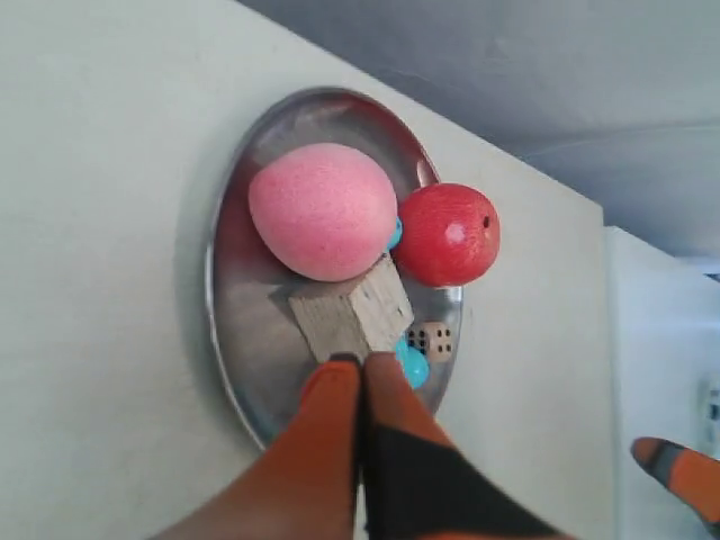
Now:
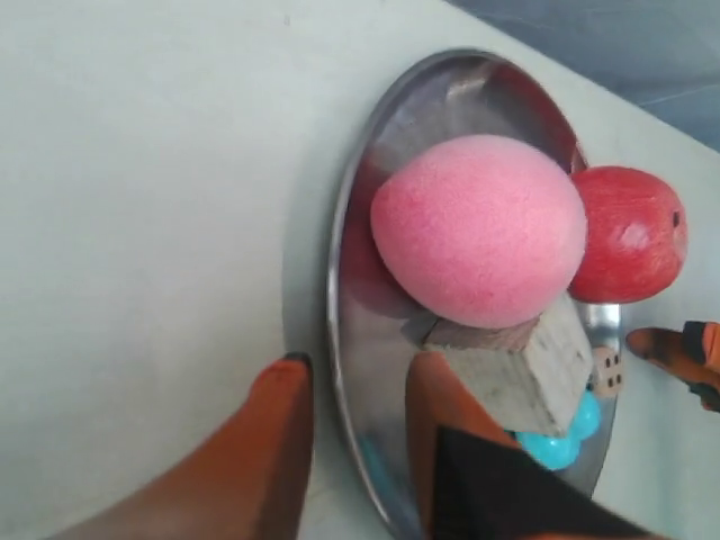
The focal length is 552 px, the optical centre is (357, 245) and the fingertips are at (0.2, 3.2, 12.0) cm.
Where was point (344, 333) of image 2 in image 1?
[221, 276]
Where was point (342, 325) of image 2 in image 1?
[219, 269]
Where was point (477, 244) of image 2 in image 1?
[312, 212]
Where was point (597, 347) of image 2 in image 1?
[433, 320]
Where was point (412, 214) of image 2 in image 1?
[273, 191]
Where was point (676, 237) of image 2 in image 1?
[488, 236]
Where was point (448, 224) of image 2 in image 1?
[295, 198]
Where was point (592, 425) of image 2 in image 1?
[422, 378]
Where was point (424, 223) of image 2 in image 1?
[280, 197]
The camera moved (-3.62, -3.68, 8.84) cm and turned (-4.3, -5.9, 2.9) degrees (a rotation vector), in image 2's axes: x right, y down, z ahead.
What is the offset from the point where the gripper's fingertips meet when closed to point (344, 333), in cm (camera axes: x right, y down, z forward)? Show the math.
Same point in image 1: (221, 276)
Lens distortion: small
Without the rotation = (221, 276) rotated by (4.3, 5.9, -2.9) degrees = (281, 240)
Disparity in y = 240 - 333 = -93 px
Pixels from centre = 240 - 245 = -5 px
Depth = (focal length * move down - pixels from centre * move ahead) / disparity = (552 * (-3.68) - (-5) * 8.84) / (-93) = (-2031.36 - (-44.2)) / (-93) = -1987.16 / (-93) = 21.4 cm
Right of the camera = (x - centre x) * depth / focal length = (344 - 357) * 21.4 / 552 = -0.5 cm
Down from the camera = (y - centre y) * depth / focal length = (333 - 245) * 21.4 / 552 = 3.4 cm
From the fingertips = (right, down, depth) - fingertips = (-0.5, 3.4, 21.4) - (0.2, 3.2, 12.0) = (-0.7, 0.2, 9.4) cm
Would closing now pinch that exact spot? no
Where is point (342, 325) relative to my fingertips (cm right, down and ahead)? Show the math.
Same point in image 1: (219, 269)
Lens distortion: small
Without the rotation = (219, 269) rotated by (4.3, 5.9, -2.9) degrees = (278, 233)
Disparity in y = 233 - 325 = -92 px
Pixels from centre = 233 - 245 = -12 px
Depth = (focal length * move down - pixels from centre * move ahead) / disparity = (552 * (-3.68) - (-12) * 8.84) / (-92) = (-2031.36 - (-106.08)) / (-92) = -1925.28 / (-92) = 20.9 cm
Right of the camera = (x - centre x) * depth / focal length = (342 - 357) * 20.9 / 552 = -0.6 cm
Down from the camera = (y - centre y) * depth / focal length = (325 - 245) * 20.9 / 552 = 3.0 cm
From the fingertips = (right, down, depth) - fingertips = (-0.6, 3.0, 20.9) - (0.2, 3.2, 12.0) = (-0.8, -0.2, 8.9) cm
Would closing now pinch that exact spot? no
